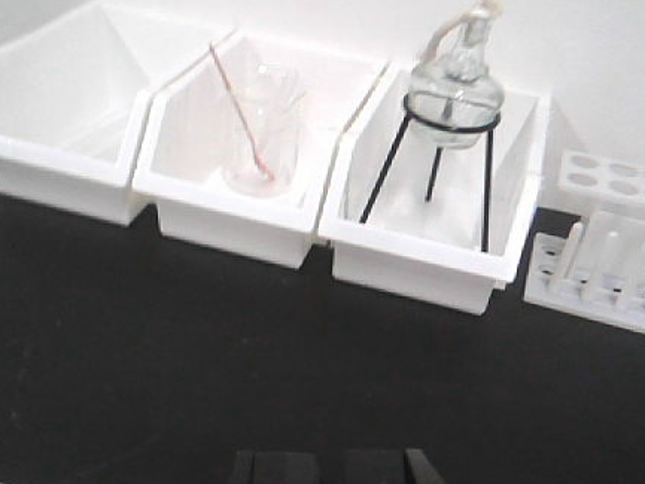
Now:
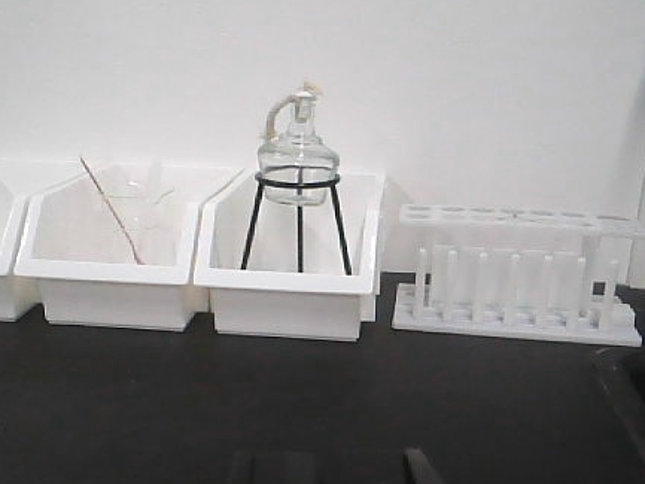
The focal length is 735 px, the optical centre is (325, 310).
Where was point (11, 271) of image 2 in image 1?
[128, 184]
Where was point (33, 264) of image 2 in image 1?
[152, 178]
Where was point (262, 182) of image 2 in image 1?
[410, 115]
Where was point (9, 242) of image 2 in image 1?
[129, 147]
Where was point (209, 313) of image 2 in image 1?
[327, 250]
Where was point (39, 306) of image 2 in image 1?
[152, 209]
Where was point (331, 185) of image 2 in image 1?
[488, 129]
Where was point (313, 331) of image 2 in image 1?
[437, 297]
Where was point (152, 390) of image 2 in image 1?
[265, 356]
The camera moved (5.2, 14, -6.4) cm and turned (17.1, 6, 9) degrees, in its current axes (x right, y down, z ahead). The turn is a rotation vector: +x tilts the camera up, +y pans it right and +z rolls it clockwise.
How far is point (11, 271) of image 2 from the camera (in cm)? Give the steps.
In image 1: (128, 184)
Lens distortion: small
Without the rotation = (128, 184) rotated by (-17.1, -6, -9) degrees = (42, 444)
Shift in y = 444 - 271 = 173 px
Pixels from centre = 444 - 310 = 134 px
Depth = (focal length * move down - pixels from centre * move ahead) / shift = (735 * 14 - 134 * (-6.4)) / 173 = (10290 - (-857.6)) / 173 = 11147.6 / 173 = 64.4 cm
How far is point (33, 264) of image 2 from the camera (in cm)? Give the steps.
In image 1: (152, 178)
Lens distortion: small
Without the rotation = (152, 178) rotated by (-17.1, -6, -9) degrees = (67, 434)
Shift in y = 434 - 264 = 170 px
Pixels from centre = 434 - 310 = 124 px
Depth = (focal length * move down - pixels from centre * move ahead) / shift = (735 * 14 - 124 * (-6.4)) / 170 = (10290 - (-793.6)) / 170 = 11083.6 / 170 = 65.2 cm
